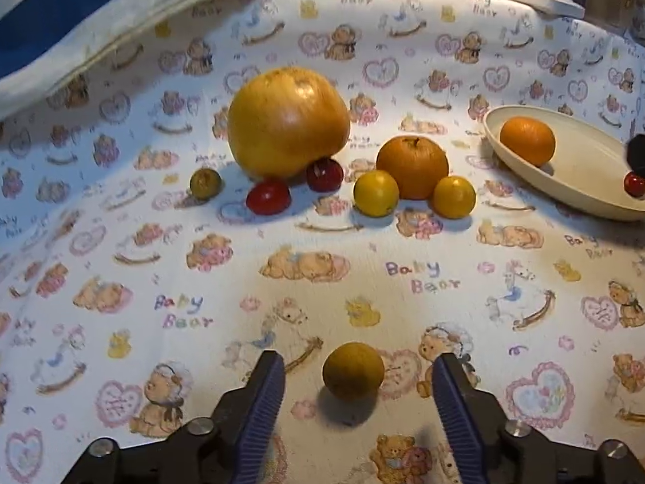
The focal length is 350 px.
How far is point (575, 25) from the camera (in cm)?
27.7
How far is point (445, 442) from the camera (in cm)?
12.4
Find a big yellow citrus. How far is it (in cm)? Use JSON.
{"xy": [288, 121], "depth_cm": 19.4}
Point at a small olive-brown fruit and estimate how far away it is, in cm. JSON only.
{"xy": [352, 370], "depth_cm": 12.7}
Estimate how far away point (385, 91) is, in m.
0.315
